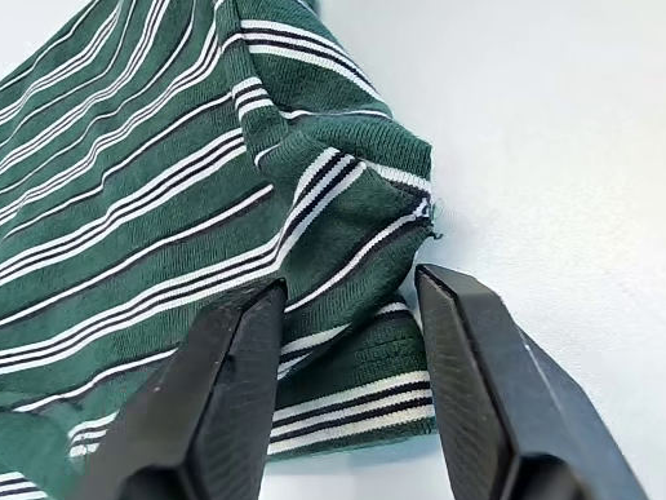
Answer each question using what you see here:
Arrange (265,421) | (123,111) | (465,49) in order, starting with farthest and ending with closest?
(123,111), (465,49), (265,421)

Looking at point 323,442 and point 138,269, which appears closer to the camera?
point 323,442

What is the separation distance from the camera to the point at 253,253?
0.127m

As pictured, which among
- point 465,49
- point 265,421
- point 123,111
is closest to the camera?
point 265,421

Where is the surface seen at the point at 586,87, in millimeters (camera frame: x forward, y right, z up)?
(114, 71, 46)

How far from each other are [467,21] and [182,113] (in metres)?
0.110

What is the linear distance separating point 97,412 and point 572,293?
0.156 meters

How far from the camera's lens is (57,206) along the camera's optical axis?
185 millimetres

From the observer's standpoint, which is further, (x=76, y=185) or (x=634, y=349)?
(x=76, y=185)

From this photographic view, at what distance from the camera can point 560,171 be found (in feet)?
0.356

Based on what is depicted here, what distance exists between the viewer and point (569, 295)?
97 mm

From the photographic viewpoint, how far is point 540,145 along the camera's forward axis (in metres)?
0.113

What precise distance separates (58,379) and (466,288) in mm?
158

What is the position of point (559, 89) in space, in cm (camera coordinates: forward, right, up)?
(11.7, 6.5, 4.6)

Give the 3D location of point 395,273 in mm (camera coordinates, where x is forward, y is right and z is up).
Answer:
(95, 15, -6)

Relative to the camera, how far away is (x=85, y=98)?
21.2cm

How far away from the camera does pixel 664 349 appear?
0.087 m

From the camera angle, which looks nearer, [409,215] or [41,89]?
[409,215]

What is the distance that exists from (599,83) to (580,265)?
0.177 ft

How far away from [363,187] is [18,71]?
0.299 meters

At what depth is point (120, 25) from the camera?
8.28 inches

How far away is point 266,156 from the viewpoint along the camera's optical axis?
11.0cm

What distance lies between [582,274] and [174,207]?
132mm
